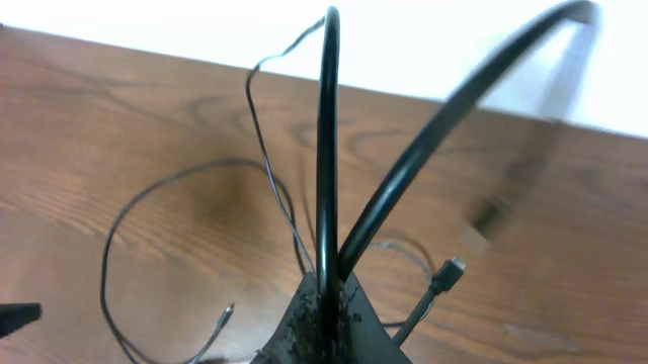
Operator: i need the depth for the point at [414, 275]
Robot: 45.2 centimetres.
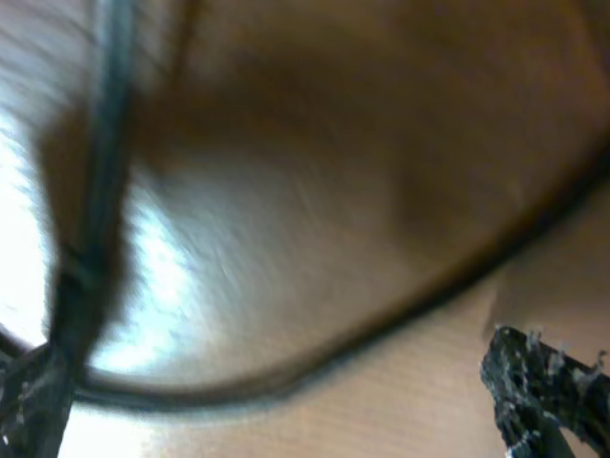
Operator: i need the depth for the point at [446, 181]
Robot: 8.6 centimetres.
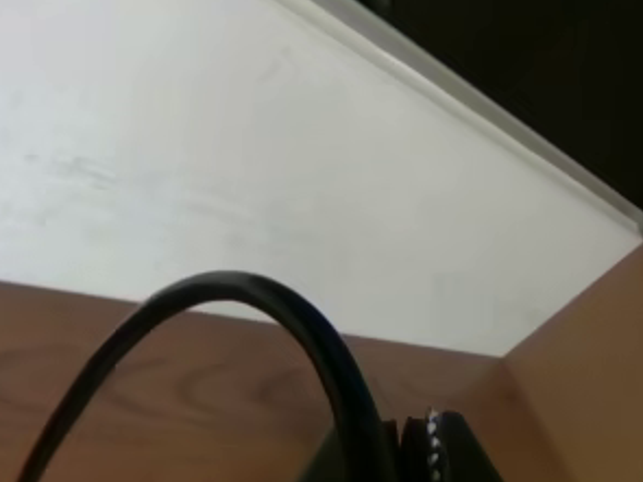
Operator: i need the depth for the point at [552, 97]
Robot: 92.1 centimetres.
